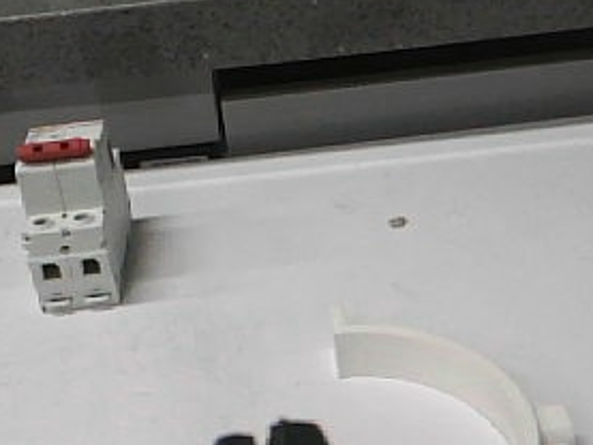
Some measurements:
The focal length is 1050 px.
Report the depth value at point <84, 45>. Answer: 54.0 cm
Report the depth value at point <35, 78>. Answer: 54.7 cm
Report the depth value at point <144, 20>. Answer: 53.5 cm
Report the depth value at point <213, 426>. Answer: 39.5 cm
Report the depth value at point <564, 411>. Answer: 36.1 cm
